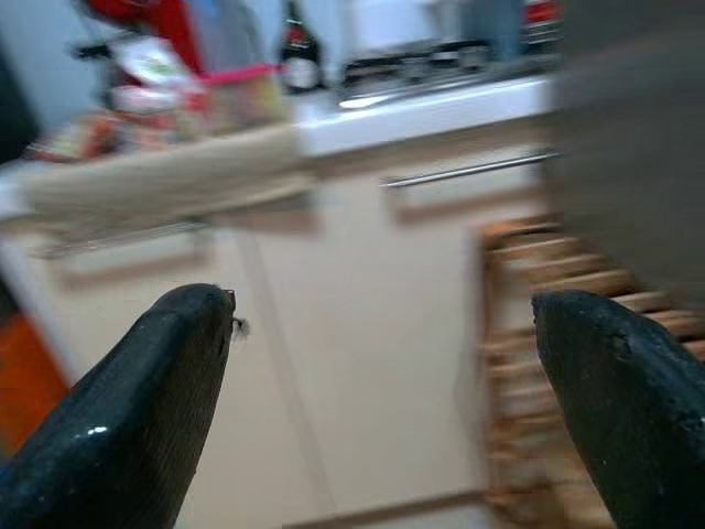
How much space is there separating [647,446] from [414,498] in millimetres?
896

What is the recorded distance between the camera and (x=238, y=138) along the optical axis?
525 mm

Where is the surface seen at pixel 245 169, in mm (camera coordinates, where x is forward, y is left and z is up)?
(539, 130, 109)

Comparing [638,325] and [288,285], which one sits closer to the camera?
[638,325]

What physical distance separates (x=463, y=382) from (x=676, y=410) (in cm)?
70.6

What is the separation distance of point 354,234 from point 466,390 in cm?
34.3

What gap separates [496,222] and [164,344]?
577 millimetres

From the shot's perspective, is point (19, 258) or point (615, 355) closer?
point (615, 355)

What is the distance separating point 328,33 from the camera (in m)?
0.855

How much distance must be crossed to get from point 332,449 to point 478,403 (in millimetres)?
264

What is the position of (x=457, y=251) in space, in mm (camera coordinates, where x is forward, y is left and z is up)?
(617, -145, 10)

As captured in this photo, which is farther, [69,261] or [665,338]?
[69,261]

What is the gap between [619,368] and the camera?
0.070m

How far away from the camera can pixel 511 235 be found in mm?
599

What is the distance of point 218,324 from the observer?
0.297 ft

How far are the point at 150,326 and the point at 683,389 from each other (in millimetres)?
80

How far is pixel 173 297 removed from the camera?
8.9 cm

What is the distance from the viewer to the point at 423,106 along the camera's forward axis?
528mm

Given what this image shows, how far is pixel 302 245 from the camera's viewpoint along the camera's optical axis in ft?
1.960

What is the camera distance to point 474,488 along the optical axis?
84.9 cm

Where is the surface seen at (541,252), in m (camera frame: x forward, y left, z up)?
(0.585, -0.247, 0.008)
